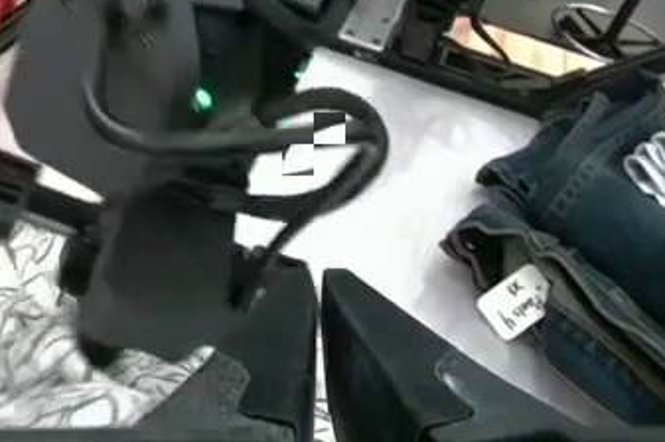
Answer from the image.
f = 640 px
<question>If the robot was trying to centre the white tag seen at (512,302), did its aim overshoot to the left?
(A) no (B) yes</question>
<answer>(B)</answer>
<question>After exchanging the two side halves of this picture, would the left half contain the white tag seen at (512,302)?
(A) no (B) yes</question>
<answer>(B)</answer>
